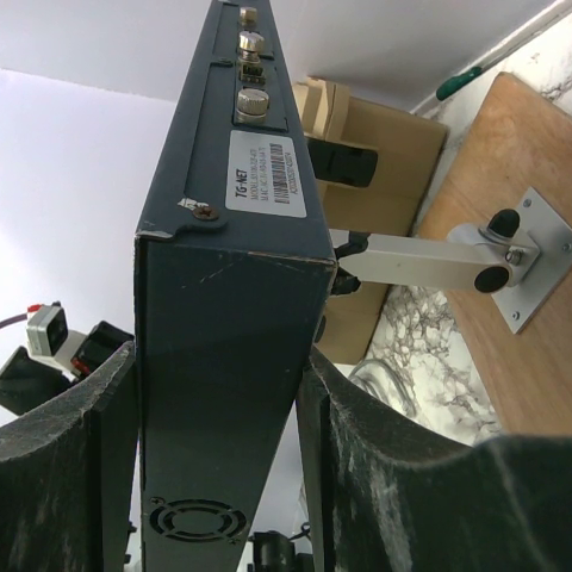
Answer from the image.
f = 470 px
Along the direction of approach, how far does the metal bracket lie ahead of the tips (centimetres)?
19.1 cm
Is the metal bracket on the left or right of the gripper as seen in the photo?
Right
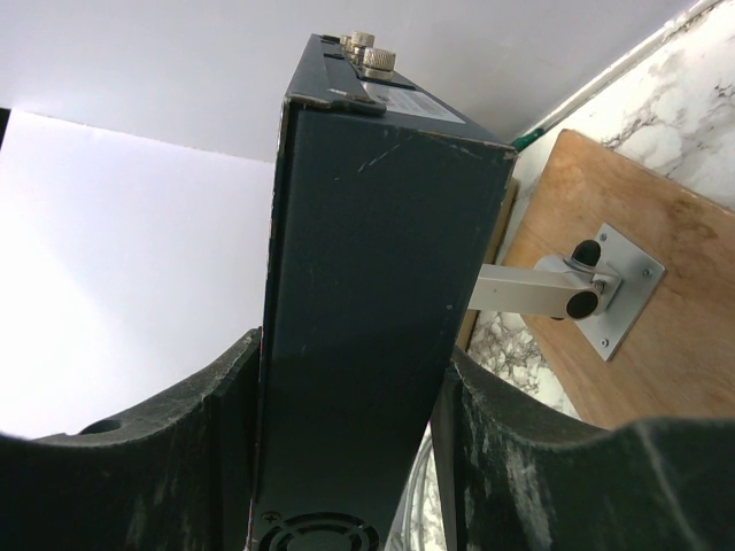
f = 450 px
Along the direction of approach, how far does the metal bracket located at [641, 272] lie ahead of the tips (centimetres)?
17.2 cm
Is the metal bracket located at [641, 272] on the left or right of the gripper as seen in the photo?
Right
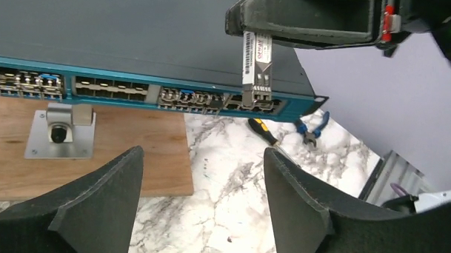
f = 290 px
Along the direction of approach, how far does the metal bracket located at [63, 129] lie ahead of the tips (centimetres)?
19.8 cm
Is the metal bracket located at [63, 129] on the left or right of the gripper as seen in the photo?
Left
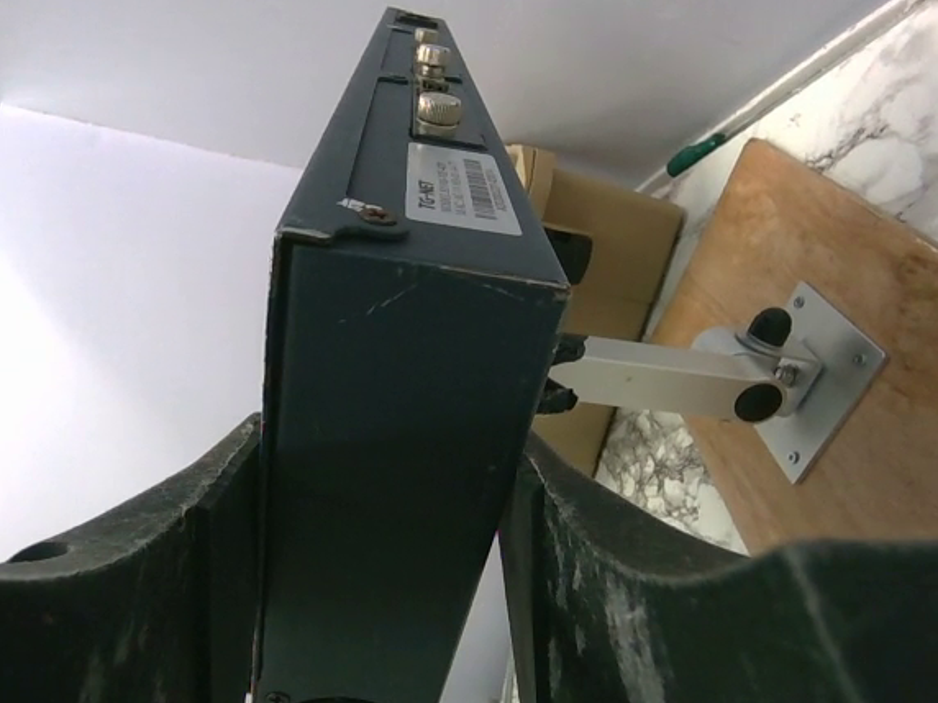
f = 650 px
Along the direction of approach, how far does the metal bracket located at [851, 359] lie ahead of the tips (centimetres)?
15.3 cm
Is the metal bracket located at [851, 359] on the left or right of the gripper as seen in the photo?
Right
